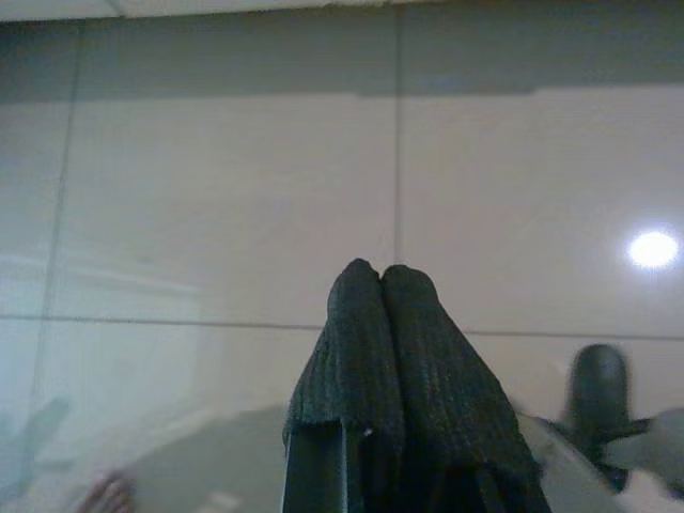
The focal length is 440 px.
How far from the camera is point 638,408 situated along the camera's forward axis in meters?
0.589

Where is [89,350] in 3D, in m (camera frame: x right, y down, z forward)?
(-0.426, 0.153, 0.714)

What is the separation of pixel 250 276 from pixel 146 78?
1.522 ft

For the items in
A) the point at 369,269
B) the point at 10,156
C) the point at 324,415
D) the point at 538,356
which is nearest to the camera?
the point at 324,415

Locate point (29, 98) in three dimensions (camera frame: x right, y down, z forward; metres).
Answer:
(-0.620, -0.311, 0.840)

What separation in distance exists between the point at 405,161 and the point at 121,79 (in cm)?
58.5

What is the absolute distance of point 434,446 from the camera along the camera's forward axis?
58 mm

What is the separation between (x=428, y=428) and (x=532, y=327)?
2.033 ft

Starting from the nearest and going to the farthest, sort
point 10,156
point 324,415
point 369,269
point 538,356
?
point 324,415 → point 369,269 → point 538,356 → point 10,156

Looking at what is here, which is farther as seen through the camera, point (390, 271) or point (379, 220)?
point (379, 220)

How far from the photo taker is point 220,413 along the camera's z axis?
67.1cm

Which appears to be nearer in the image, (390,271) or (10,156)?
(390,271)

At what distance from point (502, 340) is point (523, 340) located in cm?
2.8

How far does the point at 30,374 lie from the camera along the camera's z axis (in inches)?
28.41

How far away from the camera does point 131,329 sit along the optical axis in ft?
2.326

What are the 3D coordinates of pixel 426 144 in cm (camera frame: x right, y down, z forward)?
(12.6, -17.5, 67.3)

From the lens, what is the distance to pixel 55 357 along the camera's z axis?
0.720 meters

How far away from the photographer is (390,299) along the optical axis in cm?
8.1

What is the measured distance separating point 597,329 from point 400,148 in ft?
1.283

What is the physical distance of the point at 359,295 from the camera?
0.079 m

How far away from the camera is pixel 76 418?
0.703 m

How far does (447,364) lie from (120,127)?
907mm
